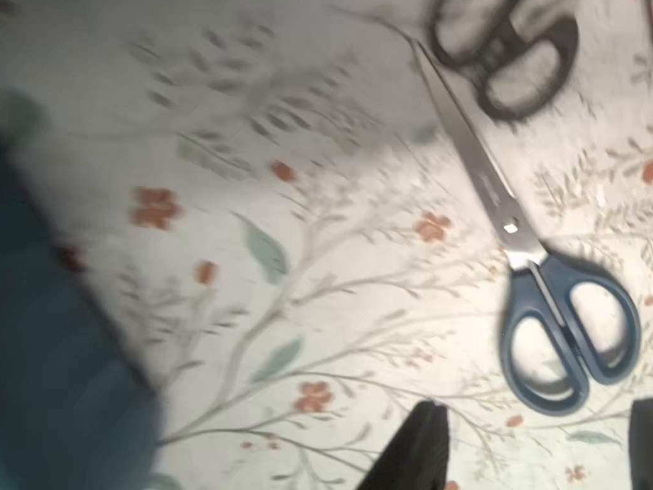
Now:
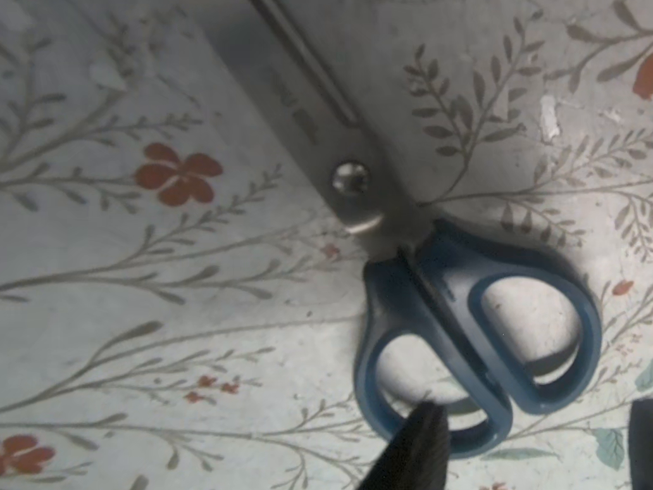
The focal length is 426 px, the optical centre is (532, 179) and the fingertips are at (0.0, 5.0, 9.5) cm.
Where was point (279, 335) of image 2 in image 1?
[460, 322]
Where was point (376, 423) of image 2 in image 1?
[508, 393]
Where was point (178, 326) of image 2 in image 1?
[413, 313]
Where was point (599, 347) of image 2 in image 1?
[640, 344]
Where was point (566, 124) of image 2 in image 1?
[609, 198]
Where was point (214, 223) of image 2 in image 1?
[442, 252]
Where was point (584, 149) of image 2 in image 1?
[620, 211]
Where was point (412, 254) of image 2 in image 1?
[535, 267]
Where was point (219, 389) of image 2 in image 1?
[423, 358]
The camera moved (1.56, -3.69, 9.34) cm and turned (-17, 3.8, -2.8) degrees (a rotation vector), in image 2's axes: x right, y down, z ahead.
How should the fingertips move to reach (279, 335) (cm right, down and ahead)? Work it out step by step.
Match in image 1: (460, 322)
Lens distortion: small
Without the rotation = (460, 322) rotated by (17, -3.8, 2.8) degrees = (431, 187)
Shift in x = 431 - 279 = 152 px
Pixels from centre = 431 - 532 = -101 px
Depth = (focal length × move right - pixels from centre × move ahead) / shift = (426 × 1.56 - (-101) × 9.34) / 152 = (664.56 - (-943.34)) / 152 = 1607.9 / 152 = 10.6 cm
Right of the camera ≈ -6.3 cm
Down from the camera ≈ 3.6 cm
Offset = (right, down, depth) - fingertips = (-6.3, 3.6, 10.6) - (0.0, 5.0, 9.5) = (-6.3, -1.4, 1.1) cm
Between the fingers? no
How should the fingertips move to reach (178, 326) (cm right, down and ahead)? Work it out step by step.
Match in image 1: (413, 313)
Lens distortion: small
Without the rotation = (413, 313) rotated by (17, -3.8, 2.8) degrees = (385, 177)
Shift in x = 385 - 178 = 207 px
Pixels from centre = 385 - 532 = -147 px
Depth = (focal length × move right - pixels from centre × move ahead) / shift = (426 × 1.56 - (-147) × 9.34) / 207 = (664.56 - (-1372.98)) / 207 = 2037.54 / 207 = 9.8 cm
Right of the camera ≈ -8.2 cm
Down from the camera ≈ 3.2 cm
Offset = (right, down, depth) - fingertips = (-8.2, 3.2, 9.8) - (0.0, 5.0, 9.5) = (-8.2, -1.8, 0.3) cm
Between the fingers? no
